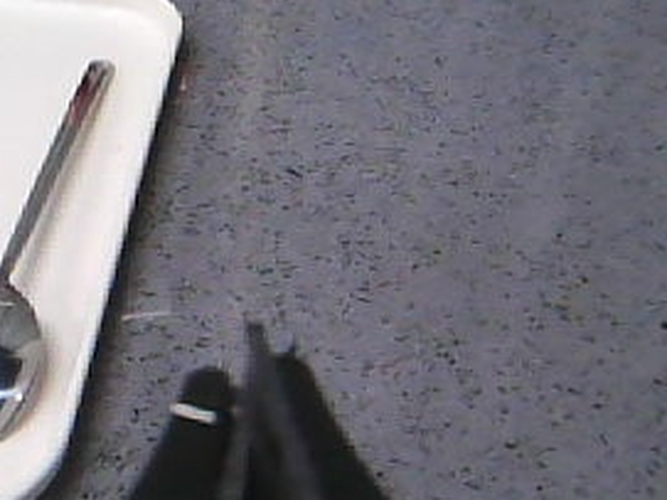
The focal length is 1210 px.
Give me the depth of point (444, 338).
Answer: 0.356 m
depth check: point (483, 469) vs point (321, 257), which is farther
Answer: Point (321, 257)
Point (461, 387) and point (227, 109): which one is nearer to the camera?
Answer: Point (461, 387)
How far apart are point (227, 109) and point (114, 479) in real space, point to point?
Answer: 0.169 m
From this vantage point, how far off is point (439, 442)?
Answer: 0.326 m
